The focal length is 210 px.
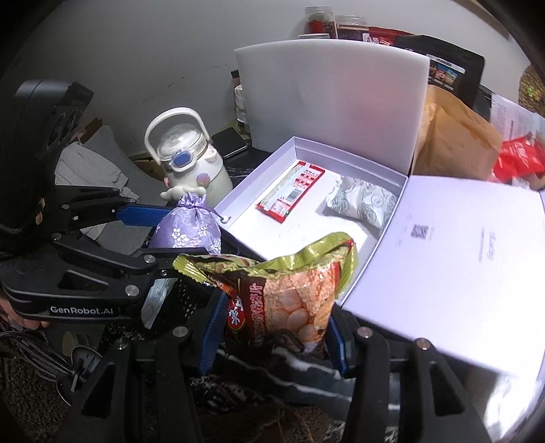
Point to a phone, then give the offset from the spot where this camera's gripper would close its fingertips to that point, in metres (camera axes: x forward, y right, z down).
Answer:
[229, 141], offset (0.389, -0.115, -0.286)

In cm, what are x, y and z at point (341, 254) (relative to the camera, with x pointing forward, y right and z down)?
(9.4, 3.3, 0.9)

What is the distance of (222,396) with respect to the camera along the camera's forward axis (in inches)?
8.47

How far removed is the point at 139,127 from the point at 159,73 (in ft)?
1.21

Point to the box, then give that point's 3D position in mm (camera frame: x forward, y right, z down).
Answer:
(238, 201), at (352, -55, -57)

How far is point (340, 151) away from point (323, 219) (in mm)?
125

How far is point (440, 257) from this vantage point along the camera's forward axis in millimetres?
156

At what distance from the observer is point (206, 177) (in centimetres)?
31.2

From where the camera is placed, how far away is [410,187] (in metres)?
0.25

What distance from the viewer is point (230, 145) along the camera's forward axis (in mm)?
508

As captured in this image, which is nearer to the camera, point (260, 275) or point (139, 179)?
point (260, 275)

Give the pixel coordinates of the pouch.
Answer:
(189, 226)

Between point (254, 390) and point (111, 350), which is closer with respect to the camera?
point (111, 350)

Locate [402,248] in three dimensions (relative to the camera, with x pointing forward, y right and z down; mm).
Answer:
(195, 143, 15)

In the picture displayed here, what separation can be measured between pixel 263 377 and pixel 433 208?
0.30 metres

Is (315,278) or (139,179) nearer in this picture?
(315,278)

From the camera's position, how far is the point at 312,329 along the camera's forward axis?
0.298ft

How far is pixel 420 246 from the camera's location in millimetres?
182

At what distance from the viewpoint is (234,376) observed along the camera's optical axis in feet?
0.76

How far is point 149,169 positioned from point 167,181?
0.87 m
